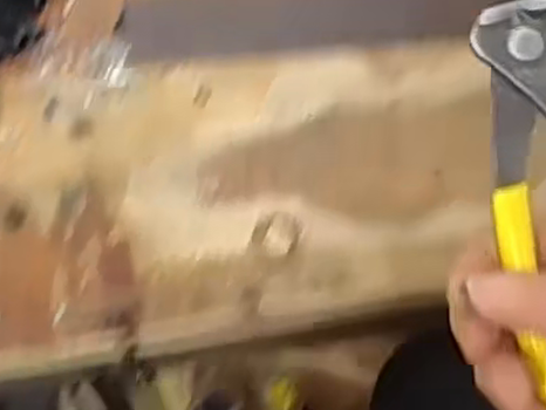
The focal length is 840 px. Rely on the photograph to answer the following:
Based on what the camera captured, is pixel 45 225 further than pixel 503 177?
Yes

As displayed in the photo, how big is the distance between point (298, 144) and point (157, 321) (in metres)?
0.126

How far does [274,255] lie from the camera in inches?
16.62

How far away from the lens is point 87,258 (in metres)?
0.425

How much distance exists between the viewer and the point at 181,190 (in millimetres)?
445

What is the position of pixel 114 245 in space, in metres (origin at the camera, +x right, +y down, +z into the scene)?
(-0.082, 0.021, 0.429)

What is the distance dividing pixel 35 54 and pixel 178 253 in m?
0.162

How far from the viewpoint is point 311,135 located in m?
0.462

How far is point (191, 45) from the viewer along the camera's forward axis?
496mm

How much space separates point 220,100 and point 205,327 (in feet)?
0.459

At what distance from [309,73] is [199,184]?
9.6cm

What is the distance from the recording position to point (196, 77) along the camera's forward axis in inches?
19.01

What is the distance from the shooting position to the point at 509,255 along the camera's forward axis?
283 millimetres

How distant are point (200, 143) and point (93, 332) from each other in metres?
0.120

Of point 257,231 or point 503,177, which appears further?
point 257,231

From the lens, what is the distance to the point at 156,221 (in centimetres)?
43.6

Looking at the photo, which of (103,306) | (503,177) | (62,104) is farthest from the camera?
(62,104)

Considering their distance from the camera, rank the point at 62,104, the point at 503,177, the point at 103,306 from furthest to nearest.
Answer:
the point at 62,104 → the point at 103,306 → the point at 503,177

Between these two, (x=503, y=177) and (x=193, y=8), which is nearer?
(x=503, y=177)

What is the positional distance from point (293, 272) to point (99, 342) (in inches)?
3.95

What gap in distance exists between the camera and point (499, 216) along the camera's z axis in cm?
28.4

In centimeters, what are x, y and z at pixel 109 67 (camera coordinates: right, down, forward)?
(-9.5, -8.0, 48.6)

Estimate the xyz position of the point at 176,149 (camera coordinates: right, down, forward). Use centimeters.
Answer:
(-5.3, -3.0, 45.9)
